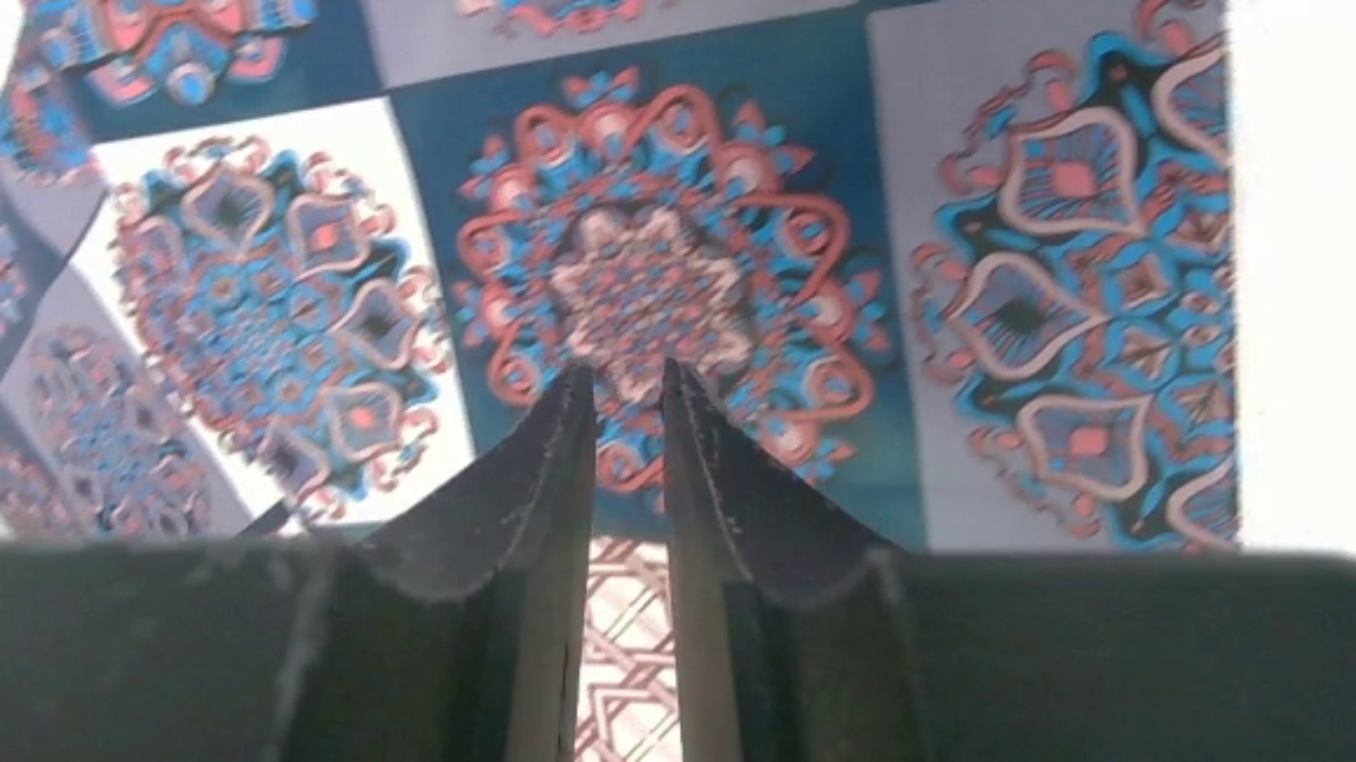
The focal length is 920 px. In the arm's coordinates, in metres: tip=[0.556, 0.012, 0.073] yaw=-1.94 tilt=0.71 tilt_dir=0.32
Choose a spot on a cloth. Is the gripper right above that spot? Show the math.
Cloth: pixel (761, 38)
Where the gripper would land: (753, 278)
Gap right in the image ~ 0.000 m
Gap up in the image ~ 0.049 m
Image right, in the arm's axes = (cos(yaw), sin(yaw)) = (cos(-1.94), sin(-1.94)) = (-0.361, -0.933)
Image up, in the arm's axes = (-sin(yaw), cos(yaw)) = (0.933, -0.361)
Move = gap right * image right + gap up * image up = 0.000 * (-0.361, -0.933) + 0.049 * (0.933, -0.361) = (0.046, -0.018) m
Goal = tip + move = (0.556, 0.012) + (0.046, -0.018) = (0.602, -0.006) m
Length of the move = sqrt(0.046**2 + (-0.018)**2) = 0.049 m
Lined up (within 0.02 m)? 0.049 >= 0.02, so no
